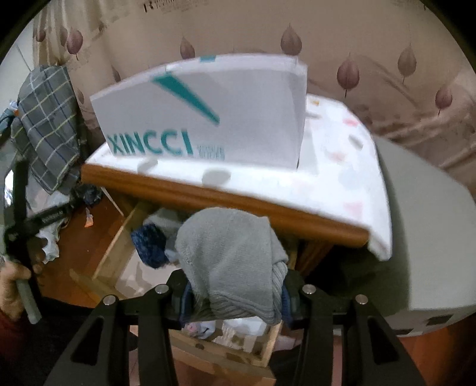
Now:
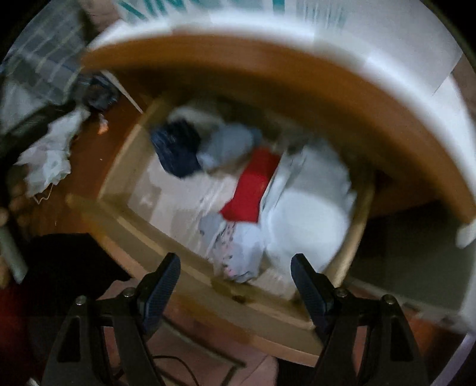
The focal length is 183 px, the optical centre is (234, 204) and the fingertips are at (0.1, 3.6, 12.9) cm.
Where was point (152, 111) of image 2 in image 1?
[130, 216]
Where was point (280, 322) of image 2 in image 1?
[240, 362]
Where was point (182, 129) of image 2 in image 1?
[153, 231]
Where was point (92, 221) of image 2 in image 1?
[92, 292]
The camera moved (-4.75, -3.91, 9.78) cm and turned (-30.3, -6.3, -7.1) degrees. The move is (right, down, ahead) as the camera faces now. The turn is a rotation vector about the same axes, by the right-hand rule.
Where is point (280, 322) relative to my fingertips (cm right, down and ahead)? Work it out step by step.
Same point in image 1: (240, 362)
Lens distortion: too large to triangulate
Estimated depth ≈ 17.1 cm
Right of the camera ≈ 5.2 cm
Down from the camera ≈ 13.3 cm
From the fingertips = (right, down, depth) − fingertips = (5.2, 13.3, 17.1) − (0.1, 3.6, 12.9) = (5.1, 9.7, 4.2) cm
Is that point where the fingertips would close? no
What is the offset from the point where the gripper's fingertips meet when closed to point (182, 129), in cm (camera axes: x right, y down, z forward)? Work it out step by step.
Same point in image 1: (153, 231)
Lens distortion: small
With the camera's turn undone = (153, 231) rotated by (30.3, 6.3, 7.1) degrees = (175, 122)
Disparity in x = 175 − 182 = -7 px, too small to triangulate
Estimated depth ≈ 23.8 cm
Right of the camera ≈ -7.5 cm
Down from the camera ≈ -10.8 cm
From the fingertips = (right, down, depth) − fingertips = (-7.5, -10.8, 23.8) − (0.1, 3.6, 12.9) = (-7.6, -14.4, 10.9) cm
Is that point where the fingertips would close? no
